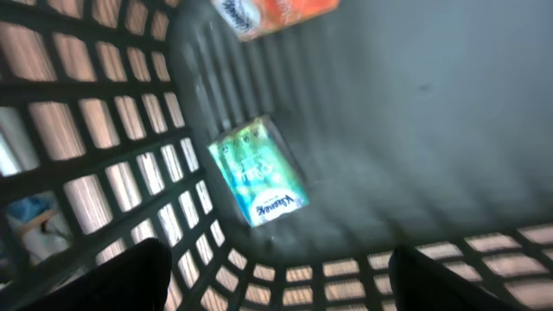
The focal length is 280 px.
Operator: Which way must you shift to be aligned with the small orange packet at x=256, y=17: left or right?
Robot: Left
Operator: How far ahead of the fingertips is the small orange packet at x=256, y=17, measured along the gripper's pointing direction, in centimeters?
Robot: 13.4 cm
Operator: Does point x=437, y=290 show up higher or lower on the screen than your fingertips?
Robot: Lower
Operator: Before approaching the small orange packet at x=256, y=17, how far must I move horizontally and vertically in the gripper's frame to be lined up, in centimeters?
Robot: 1.4 cm left, then 7.3 cm up
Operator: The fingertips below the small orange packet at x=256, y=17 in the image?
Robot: Yes
